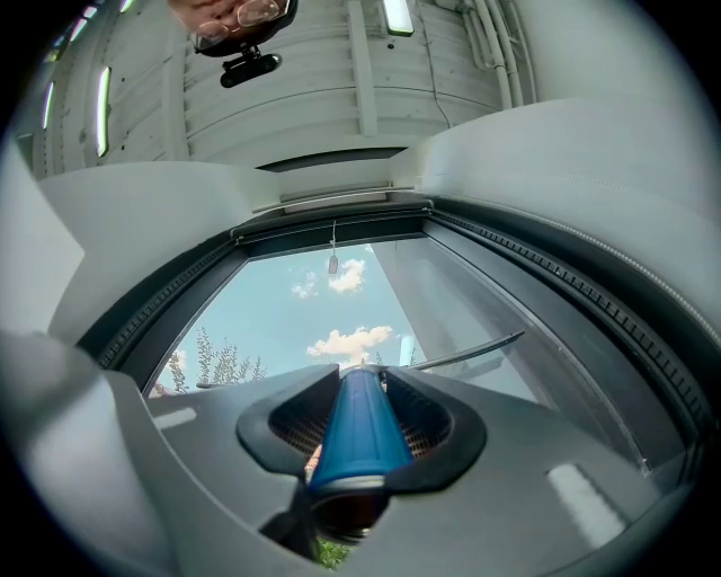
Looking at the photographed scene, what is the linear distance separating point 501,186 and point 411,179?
0.56 meters

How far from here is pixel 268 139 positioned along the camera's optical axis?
3.451 ft

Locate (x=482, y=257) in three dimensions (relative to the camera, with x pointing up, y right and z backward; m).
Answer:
(0.056, 0.250, -0.313)

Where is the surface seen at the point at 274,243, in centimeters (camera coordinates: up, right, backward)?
(13.3, -29.4, -51.8)

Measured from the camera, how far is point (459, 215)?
415mm

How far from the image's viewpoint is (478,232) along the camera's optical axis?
0.32 meters

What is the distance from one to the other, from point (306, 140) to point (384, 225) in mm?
1265

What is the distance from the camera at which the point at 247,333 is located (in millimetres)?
304

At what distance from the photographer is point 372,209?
1.678 feet

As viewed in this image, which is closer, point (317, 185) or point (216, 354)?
point (216, 354)

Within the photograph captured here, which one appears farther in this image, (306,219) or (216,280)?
(306,219)

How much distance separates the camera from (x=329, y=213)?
503 mm

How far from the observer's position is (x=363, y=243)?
0.58m

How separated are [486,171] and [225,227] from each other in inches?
31.47

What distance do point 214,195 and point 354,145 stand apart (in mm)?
1037

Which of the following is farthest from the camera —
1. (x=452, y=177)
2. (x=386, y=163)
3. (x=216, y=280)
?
(x=386, y=163)

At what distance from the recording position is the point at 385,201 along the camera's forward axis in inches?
46.66

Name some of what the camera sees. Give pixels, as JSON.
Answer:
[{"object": "blade", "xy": [468, 353]}, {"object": "blue handle", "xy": [358, 427]}]
